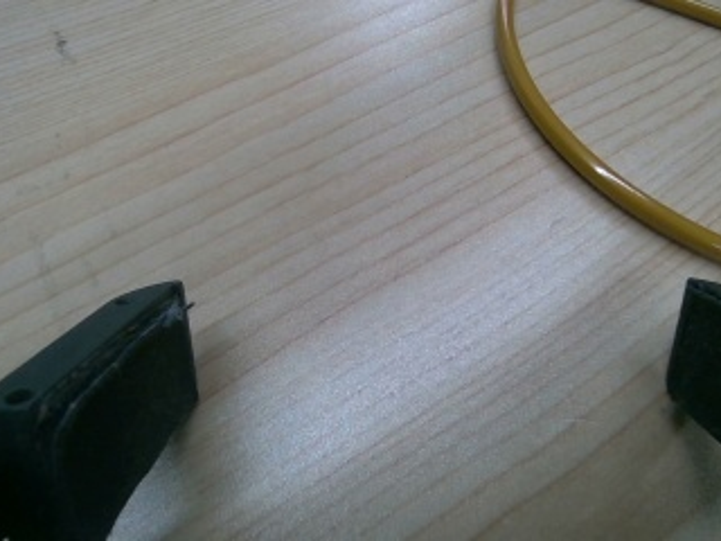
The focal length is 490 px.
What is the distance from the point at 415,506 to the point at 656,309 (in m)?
0.07

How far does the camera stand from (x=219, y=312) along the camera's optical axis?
0.355 feet

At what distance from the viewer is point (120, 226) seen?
0.393ft

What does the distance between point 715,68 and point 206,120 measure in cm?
14.2

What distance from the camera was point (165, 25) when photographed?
151 millimetres

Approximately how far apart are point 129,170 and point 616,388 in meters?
0.12

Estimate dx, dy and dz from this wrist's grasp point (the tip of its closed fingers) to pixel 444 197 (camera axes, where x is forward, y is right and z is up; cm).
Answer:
(0.5, 0.7, 2.5)

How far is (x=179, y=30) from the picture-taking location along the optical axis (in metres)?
0.15

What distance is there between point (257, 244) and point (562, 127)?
8.0 centimetres

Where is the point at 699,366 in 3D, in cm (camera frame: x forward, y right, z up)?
(7.4, 5.3, -1.5)

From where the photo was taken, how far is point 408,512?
0.09 m

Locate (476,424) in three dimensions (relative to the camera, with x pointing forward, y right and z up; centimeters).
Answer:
(9.5, 2.3, -3.0)

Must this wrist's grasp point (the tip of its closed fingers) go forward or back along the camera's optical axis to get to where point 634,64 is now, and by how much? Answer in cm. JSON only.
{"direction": "forward", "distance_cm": 2.2}

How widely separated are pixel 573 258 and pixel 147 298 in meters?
0.09

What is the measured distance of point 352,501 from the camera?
9.0 cm

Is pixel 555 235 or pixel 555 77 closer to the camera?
pixel 555 235

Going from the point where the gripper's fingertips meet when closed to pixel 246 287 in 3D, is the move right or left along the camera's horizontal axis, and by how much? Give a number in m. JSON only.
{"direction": "left", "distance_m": 0.039}

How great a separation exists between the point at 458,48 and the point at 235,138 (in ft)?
0.23

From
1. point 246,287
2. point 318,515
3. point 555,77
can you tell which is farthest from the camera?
point 555,77

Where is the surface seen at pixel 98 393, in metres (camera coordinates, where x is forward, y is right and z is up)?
(0.063, -0.033, -0.016)

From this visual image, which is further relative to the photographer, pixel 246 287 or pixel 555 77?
pixel 555 77

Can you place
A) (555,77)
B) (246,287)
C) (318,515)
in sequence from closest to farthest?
(318,515) < (246,287) < (555,77)

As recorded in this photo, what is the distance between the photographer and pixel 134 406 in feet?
0.23

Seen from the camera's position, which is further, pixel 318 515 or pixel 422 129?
pixel 422 129

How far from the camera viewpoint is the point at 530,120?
0.13 metres

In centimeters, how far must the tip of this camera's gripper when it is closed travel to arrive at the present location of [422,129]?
4.7

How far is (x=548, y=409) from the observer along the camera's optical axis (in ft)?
0.31
